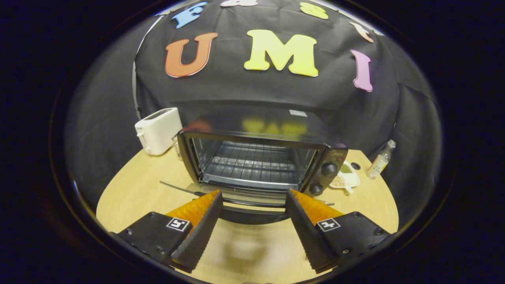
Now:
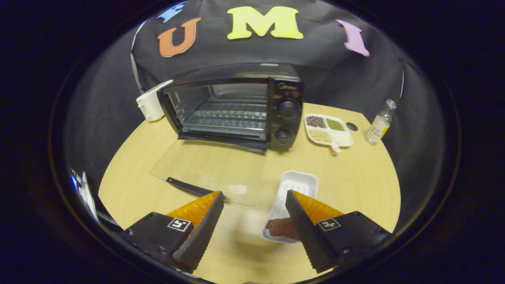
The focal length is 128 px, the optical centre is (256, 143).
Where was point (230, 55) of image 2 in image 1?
[243, 89]
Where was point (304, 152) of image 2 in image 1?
[325, 196]
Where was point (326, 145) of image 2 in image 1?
[341, 188]
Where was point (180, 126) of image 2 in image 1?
[200, 175]
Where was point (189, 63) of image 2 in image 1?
[197, 91]
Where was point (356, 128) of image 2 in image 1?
[358, 167]
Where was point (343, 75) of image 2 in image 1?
[347, 114]
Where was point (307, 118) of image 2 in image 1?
hidden
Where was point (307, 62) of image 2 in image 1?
[318, 103]
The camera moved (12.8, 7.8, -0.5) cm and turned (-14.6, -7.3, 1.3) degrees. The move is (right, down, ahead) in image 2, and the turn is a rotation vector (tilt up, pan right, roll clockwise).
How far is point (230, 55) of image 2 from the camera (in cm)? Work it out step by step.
Match in image 1: (243, 89)
Lens distortion: too large to triangulate
Estimated depth ≈ 47.1 cm
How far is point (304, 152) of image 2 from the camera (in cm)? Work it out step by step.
Match in image 1: (325, 196)
Lens distortion: too large to triangulate
Estimated depth ≈ 32.6 cm
